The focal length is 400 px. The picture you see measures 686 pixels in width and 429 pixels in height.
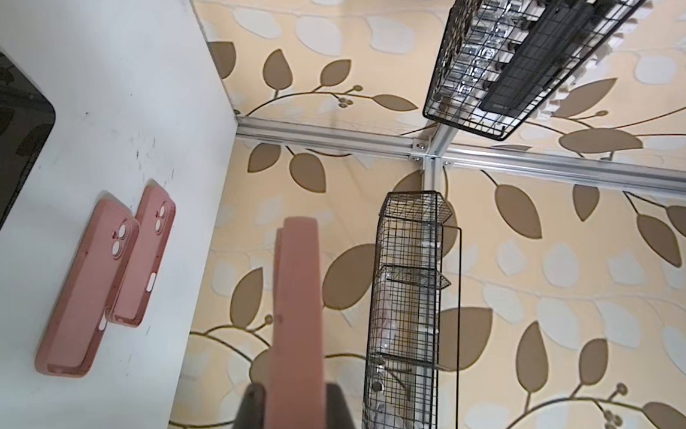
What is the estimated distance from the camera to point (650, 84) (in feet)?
2.06

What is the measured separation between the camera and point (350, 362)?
29.45 inches

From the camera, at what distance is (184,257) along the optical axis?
605 mm

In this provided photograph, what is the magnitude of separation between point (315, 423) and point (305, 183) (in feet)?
2.56

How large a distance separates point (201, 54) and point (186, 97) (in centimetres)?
7.7

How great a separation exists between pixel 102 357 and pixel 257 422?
1.388 feet

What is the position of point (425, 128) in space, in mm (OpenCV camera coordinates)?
(156, -161, 802)

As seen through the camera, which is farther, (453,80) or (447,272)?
(447,272)

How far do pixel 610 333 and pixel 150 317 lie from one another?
2.542 ft

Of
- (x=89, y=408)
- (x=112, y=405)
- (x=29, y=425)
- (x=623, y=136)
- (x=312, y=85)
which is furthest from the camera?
(x=623, y=136)

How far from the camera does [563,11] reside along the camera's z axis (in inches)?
12.04

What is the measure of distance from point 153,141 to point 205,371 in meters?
0.45

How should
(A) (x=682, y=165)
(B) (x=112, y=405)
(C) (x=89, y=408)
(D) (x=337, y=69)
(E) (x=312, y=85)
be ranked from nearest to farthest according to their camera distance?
1. (C) (x=89, y=408)
2. (B) (x=112, y=405)
3. (D) (x=337, y=69)
4. (E) (x=312, y=85)
5. (A) (x=682, y=165)

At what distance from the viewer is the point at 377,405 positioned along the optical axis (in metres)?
0.60

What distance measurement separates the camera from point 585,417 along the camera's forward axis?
74.8cm

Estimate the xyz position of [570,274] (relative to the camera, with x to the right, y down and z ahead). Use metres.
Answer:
(0.413, 0.099, 0.815)

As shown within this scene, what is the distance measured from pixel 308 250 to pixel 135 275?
0.43m

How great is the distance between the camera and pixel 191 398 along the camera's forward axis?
2.334 ft

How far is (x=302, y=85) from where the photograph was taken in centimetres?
70.7

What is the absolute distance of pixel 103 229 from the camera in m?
0.37

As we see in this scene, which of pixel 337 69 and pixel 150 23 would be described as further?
pixel 337 69

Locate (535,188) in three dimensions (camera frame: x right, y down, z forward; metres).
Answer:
(0.379, -0.054, 0.860)

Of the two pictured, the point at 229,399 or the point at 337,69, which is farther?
the point at 229,399
